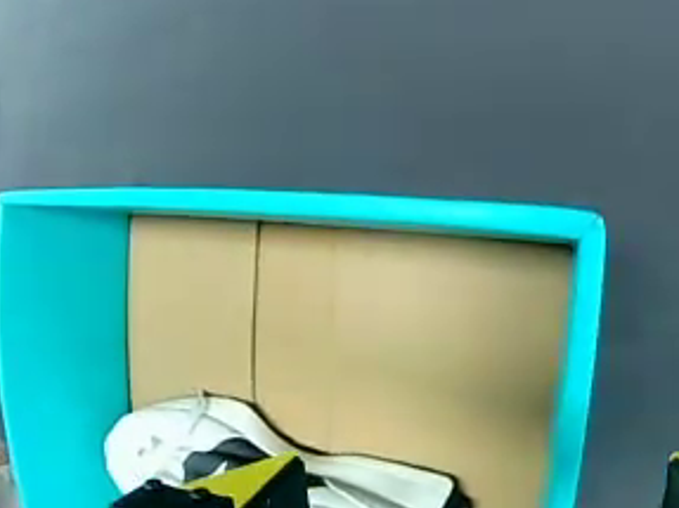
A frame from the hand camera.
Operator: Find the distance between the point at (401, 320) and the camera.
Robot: Its depth is about 30.2 centimeters.
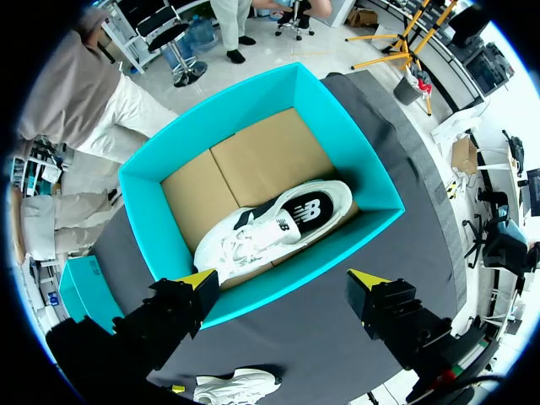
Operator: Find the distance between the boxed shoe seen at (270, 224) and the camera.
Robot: Its depth is about 25.8 centimeters.
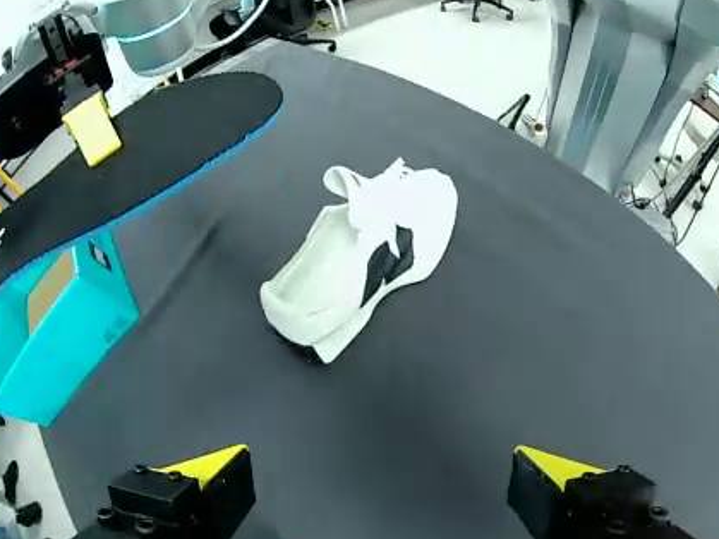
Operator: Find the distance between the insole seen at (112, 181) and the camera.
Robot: Its depth is about 14.9 centimeters.
